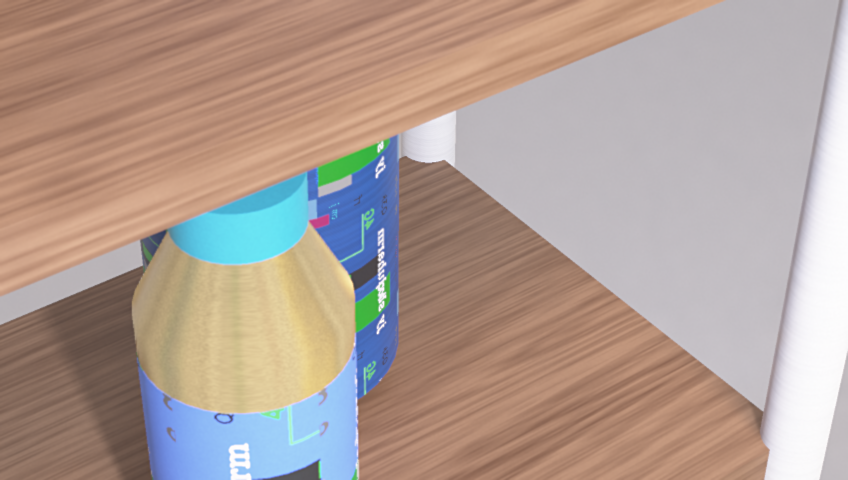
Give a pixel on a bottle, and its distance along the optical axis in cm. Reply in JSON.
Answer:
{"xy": [248, 346], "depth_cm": 36.1}

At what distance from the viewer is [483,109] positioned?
2.422 m

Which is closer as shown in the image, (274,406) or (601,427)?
(274,406)

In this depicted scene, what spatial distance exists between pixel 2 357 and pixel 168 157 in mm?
222

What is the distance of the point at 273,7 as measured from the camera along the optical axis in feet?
1.038

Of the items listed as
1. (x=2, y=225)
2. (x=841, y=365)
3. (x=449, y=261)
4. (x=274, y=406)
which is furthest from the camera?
(x=449, y=261)

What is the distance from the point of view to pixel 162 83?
296 millimetres

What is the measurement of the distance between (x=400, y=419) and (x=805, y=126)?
2.016 m

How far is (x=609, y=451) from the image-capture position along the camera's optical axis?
45.6 cm

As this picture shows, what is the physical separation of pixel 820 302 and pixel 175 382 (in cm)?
16.0

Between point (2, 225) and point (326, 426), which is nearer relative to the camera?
point (2, 225)

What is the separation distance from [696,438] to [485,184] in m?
1.827

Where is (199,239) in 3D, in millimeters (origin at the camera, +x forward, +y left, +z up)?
(353, 46, 0)

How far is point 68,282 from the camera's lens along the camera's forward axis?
2.115 m

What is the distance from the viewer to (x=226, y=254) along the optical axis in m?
0.354

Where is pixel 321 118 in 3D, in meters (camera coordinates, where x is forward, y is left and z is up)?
(0.293, 0.017, 0.021)

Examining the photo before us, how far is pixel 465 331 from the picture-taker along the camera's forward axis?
0.493 meters

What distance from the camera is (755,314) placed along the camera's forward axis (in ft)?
6.829
